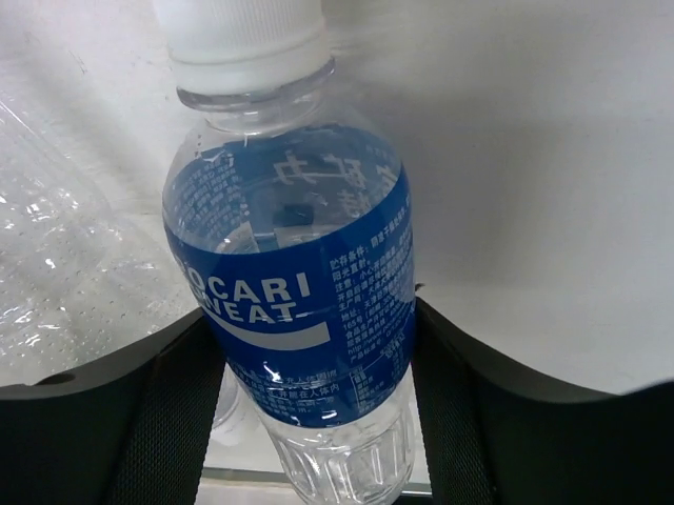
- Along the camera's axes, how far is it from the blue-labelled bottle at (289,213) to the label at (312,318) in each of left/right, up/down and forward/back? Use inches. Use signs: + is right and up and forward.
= +0.2, -0.9, +0.3
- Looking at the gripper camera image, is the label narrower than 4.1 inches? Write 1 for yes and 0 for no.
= 1
